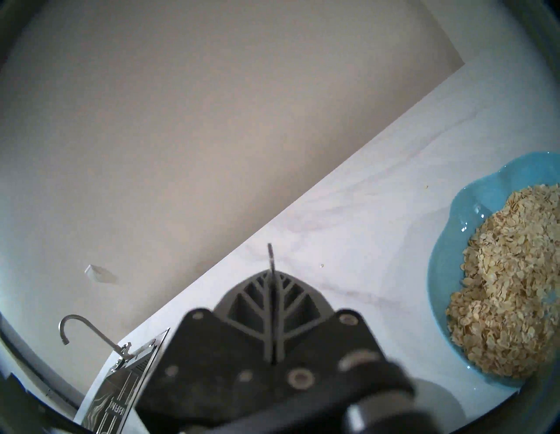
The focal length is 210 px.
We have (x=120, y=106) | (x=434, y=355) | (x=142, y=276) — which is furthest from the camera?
(x=142, y=276)

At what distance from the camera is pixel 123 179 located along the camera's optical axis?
2.931 feet

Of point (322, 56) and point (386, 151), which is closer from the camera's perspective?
point (386, 151)

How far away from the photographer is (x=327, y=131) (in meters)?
0.875

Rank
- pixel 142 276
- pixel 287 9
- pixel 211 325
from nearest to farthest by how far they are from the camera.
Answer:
1. pixel 211 325
2. pixel 287 9
3. pixel 142 276

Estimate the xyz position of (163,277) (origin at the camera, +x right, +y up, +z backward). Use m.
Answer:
(-0.592, -0.329, -1.061)

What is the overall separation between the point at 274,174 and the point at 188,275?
0.672m

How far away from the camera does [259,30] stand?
0.738 meters

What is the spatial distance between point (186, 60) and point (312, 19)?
52.9 cm

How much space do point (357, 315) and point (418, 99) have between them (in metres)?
1.111

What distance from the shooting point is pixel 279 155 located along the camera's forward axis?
2.945 feet

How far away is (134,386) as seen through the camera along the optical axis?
533 mm

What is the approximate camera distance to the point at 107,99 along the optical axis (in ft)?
2.555

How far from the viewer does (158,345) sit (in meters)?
0.609

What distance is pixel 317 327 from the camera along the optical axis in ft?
0.236

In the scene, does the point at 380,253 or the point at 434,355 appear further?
the point at 380,253

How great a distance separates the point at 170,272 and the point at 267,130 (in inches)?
33.01

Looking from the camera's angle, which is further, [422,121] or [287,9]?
[287,9]

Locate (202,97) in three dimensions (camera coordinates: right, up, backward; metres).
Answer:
(-0.299, 0.471, -0.809)

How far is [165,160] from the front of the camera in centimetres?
88.0

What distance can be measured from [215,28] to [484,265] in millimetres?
1052

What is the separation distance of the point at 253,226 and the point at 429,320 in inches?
33.41

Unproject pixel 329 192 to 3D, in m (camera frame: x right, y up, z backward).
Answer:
(0.159, 0.068, -0.643)
